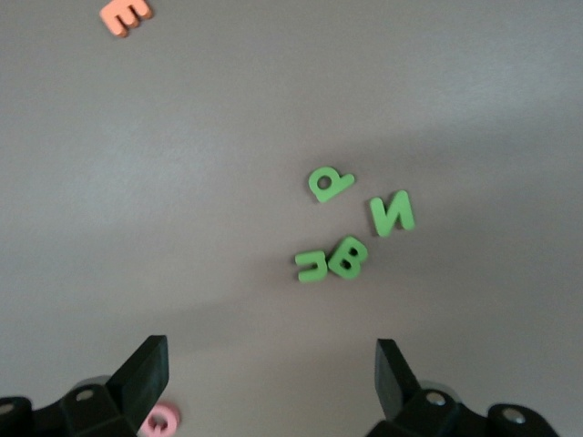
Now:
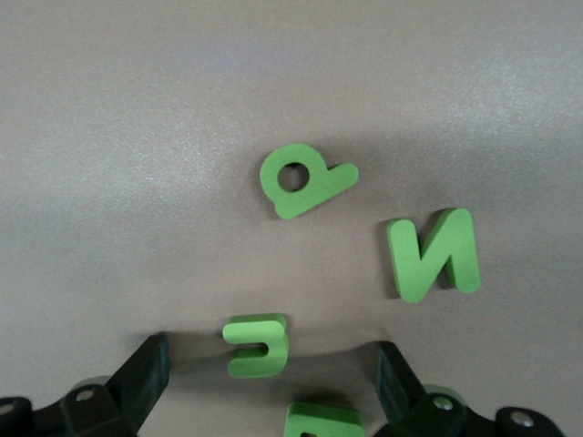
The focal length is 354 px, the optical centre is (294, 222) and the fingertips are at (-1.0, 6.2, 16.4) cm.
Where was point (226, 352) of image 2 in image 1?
[295, 271]
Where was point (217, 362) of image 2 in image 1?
[289, 277]
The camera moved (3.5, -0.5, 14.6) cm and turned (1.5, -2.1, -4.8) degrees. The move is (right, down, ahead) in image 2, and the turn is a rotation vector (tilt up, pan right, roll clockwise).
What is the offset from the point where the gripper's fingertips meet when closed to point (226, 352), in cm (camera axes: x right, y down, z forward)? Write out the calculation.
Match in image 1: (295, 271)
Lens distortion: small
Corrected for the turn = (295, 271) rotated by (-1.5, 2.1, 4.8) degrees = (303, 281)
Disparity in x = 303 - 226 = 77 px
Pixels from centre = 303 - 294 = 9 px
Depth = (focal length · move right - pixels from centre · move ahead) / disparity = (354 · 3.5 - 9 · 14.6) / 77 = (1239 - 131.4) / 77 = 1107.6 / 77 = 14.4 cm
Right of the camera = (x - centre x) · depth / focal length = (226 - 294) · 14.4 / 354 = -2.8 cm
Down from the camera = (y - centre y) · depth / focal length = (352 - 222) · 14.4 / 354 = 5.3 cm
Offset = (right, down, depth) - fingertips = (-2.8, 5.3, 14.4) - (-1.0, 6.2, 16.4) = (-1.8, -0.9, -2.0) cm
Would closing now pinch that exact spot? maybe
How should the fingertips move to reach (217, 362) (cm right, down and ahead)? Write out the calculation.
Match in image 1: (289, 277)
Lens distortion: small
Corrected for the turn = (289, 277) rotated by (-1.5, 2.1, 4.8) degrees = (297, 286)
Disparity in x = 297 - 217 = 80 px
Pixels from centre = 297 - 294 = 3 px
Depth = (focal length · move right - pixels from centre · move ahead) / disparity = (354 · 3.5 - 3 · 14.6) / 80 = (1239 - 43.8) / 80 = 1195.2 / 80 = 14.9 cm
Right of the camera = (x - centre x) · depth / focal length = (217 - 294) · 14.9 / 354 = -3.2 cm
Down from the camera = (y - centre y) · depth / focal length = (362 - 222) · 14.9 / 354 = 5.9 cm
Offset = (right, down, depth) - fingertips = (-3.2, 5.9, 14.9) - (-1.0, 6.2, 16.4) = (-2.2, -0.3, -1.5) cm
Would closing now pinch that exact spot? maybe
